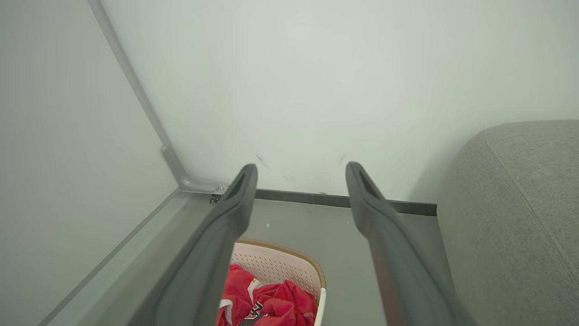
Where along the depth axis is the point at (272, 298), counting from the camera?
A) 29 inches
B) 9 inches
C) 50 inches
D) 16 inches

D

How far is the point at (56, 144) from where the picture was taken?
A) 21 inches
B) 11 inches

A

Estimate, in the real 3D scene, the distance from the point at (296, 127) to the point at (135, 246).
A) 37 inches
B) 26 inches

B

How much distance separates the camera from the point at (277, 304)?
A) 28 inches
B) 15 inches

B

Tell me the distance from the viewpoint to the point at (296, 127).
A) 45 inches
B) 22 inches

B

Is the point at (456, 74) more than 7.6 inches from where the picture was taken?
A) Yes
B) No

A

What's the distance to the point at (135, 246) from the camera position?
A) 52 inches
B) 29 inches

B

